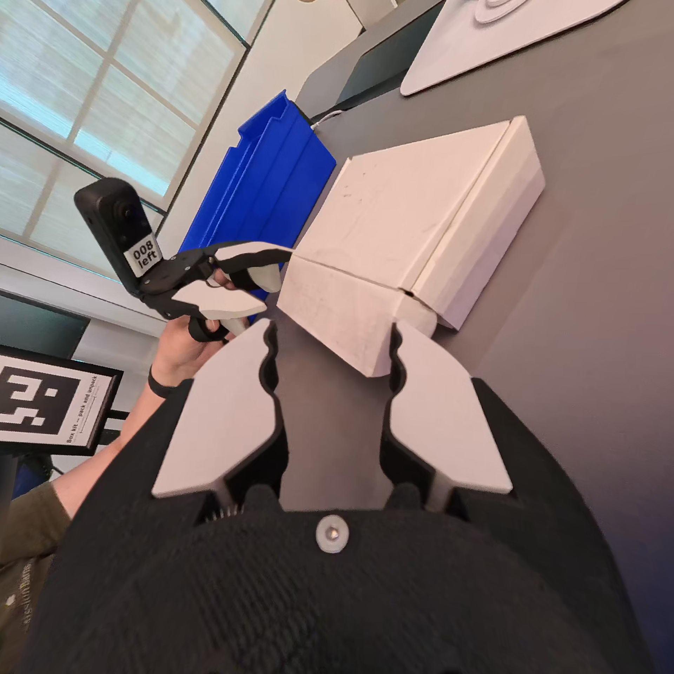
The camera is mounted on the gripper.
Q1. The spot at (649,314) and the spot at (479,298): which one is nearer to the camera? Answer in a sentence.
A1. The nearer one is the spot at (649,314).

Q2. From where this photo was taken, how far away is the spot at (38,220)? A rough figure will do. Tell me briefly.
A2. 212 cm.

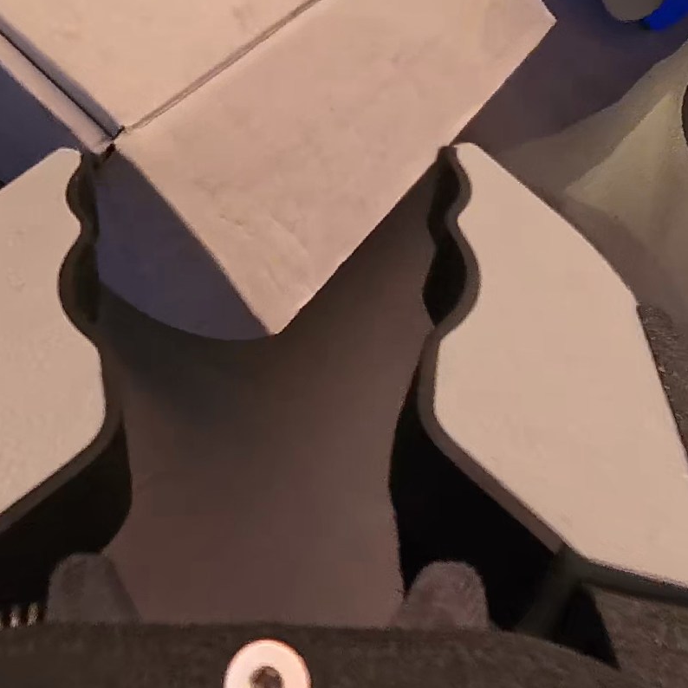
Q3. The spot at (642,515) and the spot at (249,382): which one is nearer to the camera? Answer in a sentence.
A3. The nearer one is the spot at (642,515).

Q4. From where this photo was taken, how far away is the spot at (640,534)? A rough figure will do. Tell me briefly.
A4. 7 cm.

